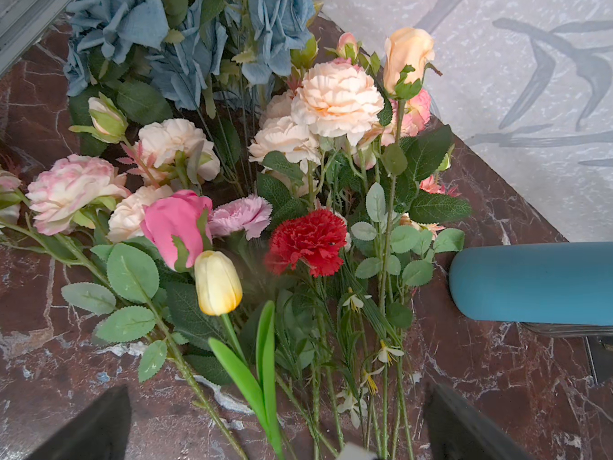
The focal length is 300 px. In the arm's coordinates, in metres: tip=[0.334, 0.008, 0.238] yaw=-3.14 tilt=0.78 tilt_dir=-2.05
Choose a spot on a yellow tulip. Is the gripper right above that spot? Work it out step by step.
Yellow tulip: pixel (217, 281)
Where the gripper would land: (189, 336)
Offset right in the picture ≈ 0.007 m
Offset up in the picture ≈ 0.040 m
Picture right, in the arm's axes = (cos(yaw), sin(yaw)) = (cos(-3.14), sin(-3.14)) = (-1.000, -0.002)
Picture up, in the arm's axes = (-sin(yaw), cos(yaw)) = (0.002, -1.000)
Move = offset right × picture right + offset up × picture up = 0.007 × (-1.000, -0.002) + 0.040 × (0.002, -1.000) = (-0.007, -0.040) m
Target = tip + move = (0.334, 0.008) + (-0.007, -0.040) = (0.327, -0.032) m
Length of the move = √((-0.007)² + (-0.040)²) = 0.041 m
Lined up (within 0.02 m)? 0.041 ≥ 0.02, so no
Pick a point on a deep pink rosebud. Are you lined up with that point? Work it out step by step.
Deep pink rosebud: pixel (172, 215)
Where the gripper would land: (189, 336)
Offset right in the picture ≈ -0.024 m
Offset up in the picture ≈ 0.087 m
Picture right, in the arm's axes = (cos(yaw), sin(yaw)) = (cos(-3.14), sin(-3.14)) = (-1.000, -0.002)
Picture up, in the arm's axes = (-sin(yaw), cos(yaw)) = (0.002, -1.000)
Move = offset right × picture right + offset up × picture up = -0.024 × (-1.000, -0.002) + 0.087 × (0.002, -1.000) = (0.024, -0.087) m
Target = tip + move = (0.334, 0.008) + (0.024, -0.087) = (0.358, -0.079) m
Length of the move = √(0.024² + (-0.087)²) = 0.090 m
Lined up (within 0.02 m)? 0.090 ≥ 0.02, so no
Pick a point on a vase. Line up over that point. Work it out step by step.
Vase: pixel (558, 282)
Where the gripper would land: (189, 336)
Offset right in the picture ≈ 0.377 m
Offset up in the picture ≈ 0.044 m
Picture right, in the arm's axes = (cos(yaw), sin(yaw)) = (cos(-3.14), sin(-3.14)) = (-1.000, -0.002)
Picture up, in the arm's axes = (-sin(yaw), cos(yaw)) = (0.002, -1.000)
Move = offset right × picture right + offset up × picture up = 0.377 × (-1.000, -0.002) + 0.044 × (0.002, -1.000) = (-0.377, -0.045) m
Target = tip + move = (0.334, 0.008) + (-0.377, -0.045) = (-0.043, -0.037) m
Length of the move = √((-0.377)² + (-0.045)²) = 0.380 m
Lined up to begin with (within 0.02 m)? 0.380 ≥ 0.02, so no
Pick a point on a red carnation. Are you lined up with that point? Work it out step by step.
Red carnation: pixel (308, 237)
Where the gripper would land: (189, 336)
Offset right in the picture ≈ 0.080 m
Offset up in the picture ≈ 0.075 m
Picture right, in the arm's axes = (cos(yaw), sin(yaw)) = (cos(-3.14), sin(-3.14)) = (-1.000, -0.002)
Picture up, in the arm's axes = (-sin(yaw), cos(yaw)) = (0.002, -1.000)
Move = offset right × picture right + offset up × picture up = 0.080 × (-1.000, -0.002) + 0.075 × (0.002, -1.000) = (-0.080, -0.075) m
Target = tip + move = (0.334, 0.008) + (-0.080, -0.075) = (0.254, -0.067) m
Length of the move = √((-0.080)² + (-0.075)²) = 0.110 m
Lined up (within 0.02 m)? 0.110 ≥ 0.02, so no
